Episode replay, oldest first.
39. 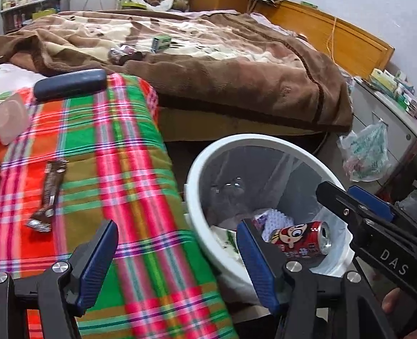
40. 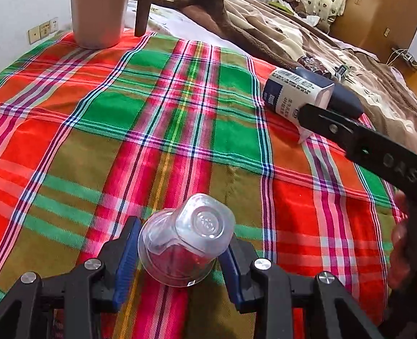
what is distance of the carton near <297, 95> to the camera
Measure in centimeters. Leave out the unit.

18.8

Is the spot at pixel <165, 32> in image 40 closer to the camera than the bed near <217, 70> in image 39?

Yes

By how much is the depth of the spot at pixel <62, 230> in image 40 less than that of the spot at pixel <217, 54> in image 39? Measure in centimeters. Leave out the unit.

70.7

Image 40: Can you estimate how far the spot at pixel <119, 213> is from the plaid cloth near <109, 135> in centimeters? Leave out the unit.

6.3

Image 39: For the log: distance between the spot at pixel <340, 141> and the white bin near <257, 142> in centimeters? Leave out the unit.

75.4

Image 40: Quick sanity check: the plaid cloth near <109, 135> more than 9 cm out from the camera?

Yes

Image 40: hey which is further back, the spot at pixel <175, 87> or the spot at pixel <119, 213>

spot at pixel <175, 87>

